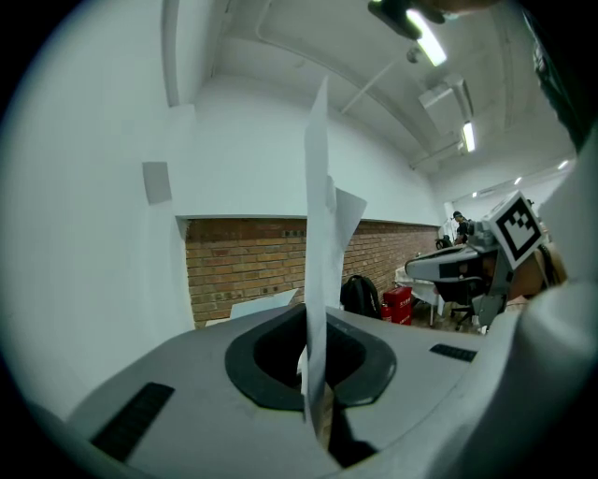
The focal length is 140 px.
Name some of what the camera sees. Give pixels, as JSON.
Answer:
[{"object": "paper", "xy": [316, 272]}]

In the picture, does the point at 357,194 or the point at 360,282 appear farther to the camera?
the point at 357,194

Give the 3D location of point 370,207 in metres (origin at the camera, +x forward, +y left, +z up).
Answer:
(1.440, -0.759, 0.362)

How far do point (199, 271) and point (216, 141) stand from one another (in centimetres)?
94.0

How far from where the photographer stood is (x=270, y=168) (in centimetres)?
98.9

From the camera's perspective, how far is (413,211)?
80.45 inches

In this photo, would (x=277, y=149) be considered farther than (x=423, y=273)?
Yes

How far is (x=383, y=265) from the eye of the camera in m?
1.59

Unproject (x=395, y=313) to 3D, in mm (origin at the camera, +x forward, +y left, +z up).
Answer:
(1292, -1045, -816)

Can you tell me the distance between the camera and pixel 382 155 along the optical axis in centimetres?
190.3

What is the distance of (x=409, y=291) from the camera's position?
1.40 metres

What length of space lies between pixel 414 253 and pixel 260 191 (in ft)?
8.34

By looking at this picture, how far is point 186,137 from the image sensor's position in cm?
67.3

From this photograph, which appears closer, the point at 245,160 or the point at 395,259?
the point at 245,160

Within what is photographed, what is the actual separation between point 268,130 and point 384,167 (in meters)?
1.74

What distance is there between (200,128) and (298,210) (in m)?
1.02

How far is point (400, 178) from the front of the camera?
2046mm

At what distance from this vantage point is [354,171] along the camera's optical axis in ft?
4.72
